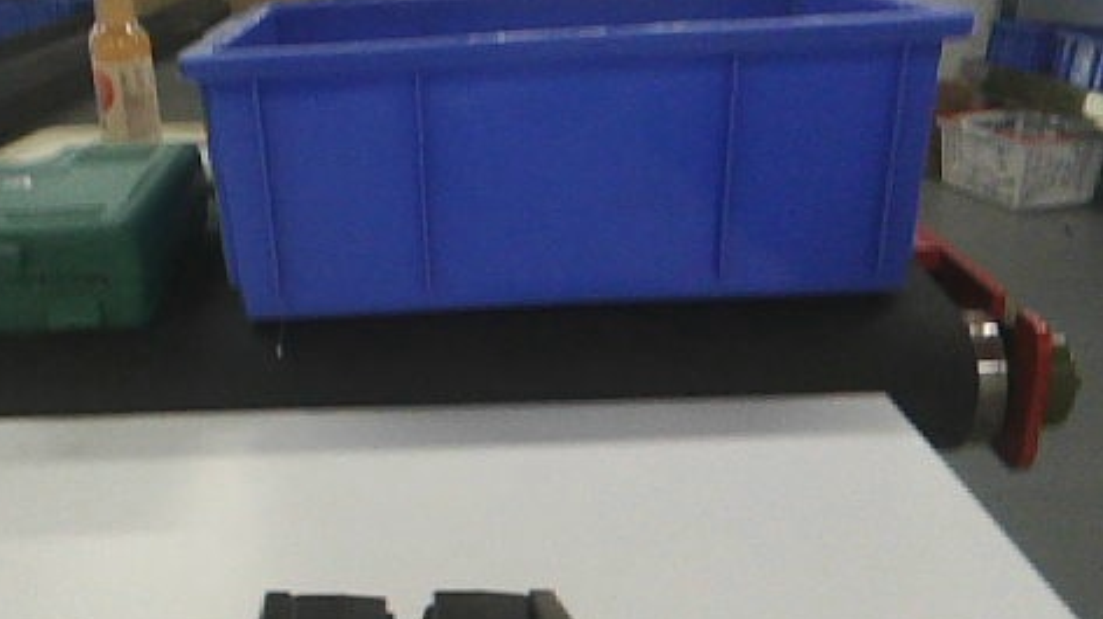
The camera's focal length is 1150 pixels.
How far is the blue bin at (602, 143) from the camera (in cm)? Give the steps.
Real size ≈ 44.3 cm
Opposite edges: (213, 162), (930, 128)
Size in the image = √((930 - 213)² + (162 - 128)²) = 718 px
Distance from the camera = focal length × real size / size in the image = 1150 × 44.3 / 718 = 71.0 cm
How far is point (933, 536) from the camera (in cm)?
56.2
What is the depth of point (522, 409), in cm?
72.0
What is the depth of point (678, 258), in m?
0.746
